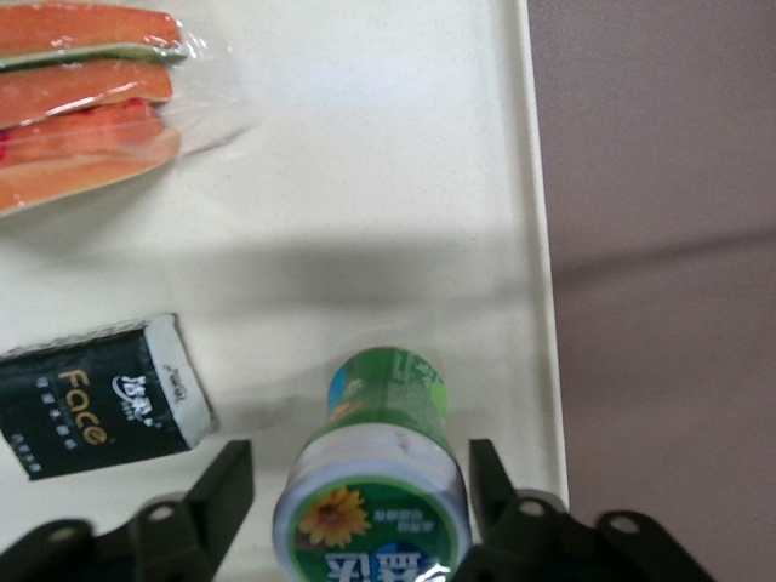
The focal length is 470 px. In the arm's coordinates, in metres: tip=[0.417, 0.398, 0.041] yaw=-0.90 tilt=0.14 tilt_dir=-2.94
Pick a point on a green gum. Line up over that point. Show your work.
Green gum: at (377, 480)
Spot straight below the gripper: (364, 452)
Error right in the picture ≈ 0.008 m
Error up in the picture ≈ 0.014 m (as if seen from straight overhead; perspective puts the point's pixel below the landing spot)
Picture right, in the arm's axes = (cos(yaw), sin(yaw)) = (cos(-0.90), sin(-0.90)) = (0.622, -0.783)
Picture up, in the arm's axes = (-sin(yaw), cos(yaw)) = (0.783, 0.622)
Move = error right * picture right + error up * picture up = 0.008 * (0.622, -0.783) + 0.014 * (0.783, 0.622) = (0.016, 0.002) m
New position = tip + move = (0.417, 0.398) + (0.016, 0.002) = (0.433, 0.400) m
Distance to move = sqrt(0.016^2 + 0.002^2) = 0.016 m
Lined up before moving (within 0.02 m)? 0.016 < 0.02, so yes
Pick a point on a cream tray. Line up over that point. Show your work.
Cream tray: at (365, 182)
Spot straight below the gripper: (364, 452)
Error right in the picture ≈ -0.003 m
Error up in the picture ≈ 0.087 m
Picture right, in the arm's axes = (cos(yaw), sin(yaw)) = (cos(-0.90), sin(-0.90)) = (0.622, -0.783)
Picture up, in the arm's axes = (-sin(yaw), cos(yaw)) = (0.783, 0.622)
Move = error right * picture right + error up * picture up = -0.003 * (0.622, -0.783) + 0.087 * (0.783, 0.622) = (0.066, 0.056) m
New position = tip + move = (0.417, 0.398) + (0.066, 0.056) = (0.483, 0.454) m
Distance to move = sqrt(0.066^2 + 0.056^2) = 0.087 m
Lined up before moving (within 0.02 m)? 0.087 >= 0.02, so no
